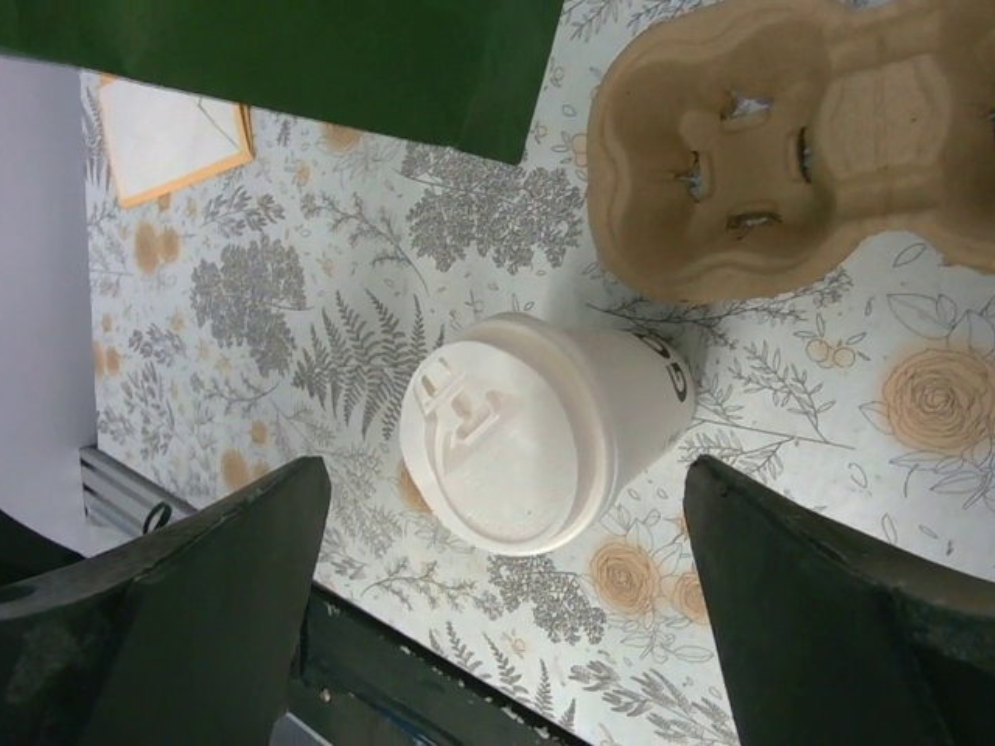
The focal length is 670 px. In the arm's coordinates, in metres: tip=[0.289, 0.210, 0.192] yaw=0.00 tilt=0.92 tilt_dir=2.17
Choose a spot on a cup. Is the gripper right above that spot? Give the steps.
Cup: at (543, 407)
Spot straight below the gripper: (760, 368)
Gap right in the picture ≈ -0.034 m
Gap up in the picture ≈ -0.002 m
Picture right, in the arm's axes = (cos(yaw), sin(yaw)) = (cos(0.00), sin(0.00)) = (1.000, 0.000)
Picture up, in the arm's axes = (-sin(yaw), cos(yaw)) = (0.000, 1.000)
Move = gap right × picture right + gap up × picture up = -0.034 × (1.000, 0.000) + (-0.002) × (0.000, 1.000) = (-0.034, -0.002) m
Target = tip + move = (0.289, 0.210) + (-0.034, -0.002) = (0.255, 0.208) m
Distance to move = √((-0.034)² + (-0.002)²) = 0.034 m
Lined up (within 0.02 m)? 0.034 ≥ 0.02, so no
